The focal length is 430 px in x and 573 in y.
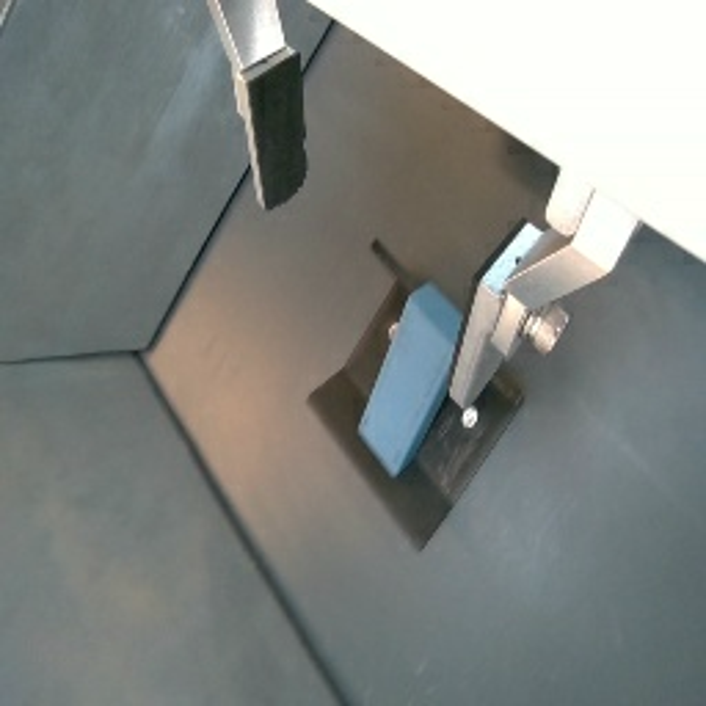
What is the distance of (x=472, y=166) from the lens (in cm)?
34.1

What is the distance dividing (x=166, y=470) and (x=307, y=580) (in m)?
0.152

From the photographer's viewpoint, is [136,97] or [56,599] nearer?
[56,599]

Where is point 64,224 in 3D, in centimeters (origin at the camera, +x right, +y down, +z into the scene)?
(-26.2, -9.0, 39.9)

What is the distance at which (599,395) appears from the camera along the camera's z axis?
0.294m

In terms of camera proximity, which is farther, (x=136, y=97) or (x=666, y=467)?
(x=136, y=97)

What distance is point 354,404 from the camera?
34.3cm

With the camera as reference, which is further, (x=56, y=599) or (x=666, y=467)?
(x=56, y=599)

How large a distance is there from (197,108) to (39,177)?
0.485ft

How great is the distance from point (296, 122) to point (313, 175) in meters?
0.252

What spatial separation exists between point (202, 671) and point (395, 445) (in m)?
0.198

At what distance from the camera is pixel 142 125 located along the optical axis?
0.389m

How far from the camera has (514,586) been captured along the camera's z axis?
0.303 meters

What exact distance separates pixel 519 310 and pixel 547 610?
0.260 m

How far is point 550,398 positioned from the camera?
1.002ft

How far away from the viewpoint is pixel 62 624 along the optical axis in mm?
324

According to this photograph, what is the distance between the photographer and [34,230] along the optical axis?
0.395 metres

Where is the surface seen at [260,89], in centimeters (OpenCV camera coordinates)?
(-2.7, -6.4, 13.8)

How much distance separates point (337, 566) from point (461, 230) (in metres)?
0.228

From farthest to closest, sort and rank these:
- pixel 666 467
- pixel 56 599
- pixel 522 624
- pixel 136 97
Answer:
pixel 136 97
pixel 56 599
pixel 522 624
pixel 666 467

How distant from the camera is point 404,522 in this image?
300 mm

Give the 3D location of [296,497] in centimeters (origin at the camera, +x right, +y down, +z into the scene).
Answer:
(-4.2, 9.4, 37.3)

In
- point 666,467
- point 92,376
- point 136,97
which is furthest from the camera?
point 92,376
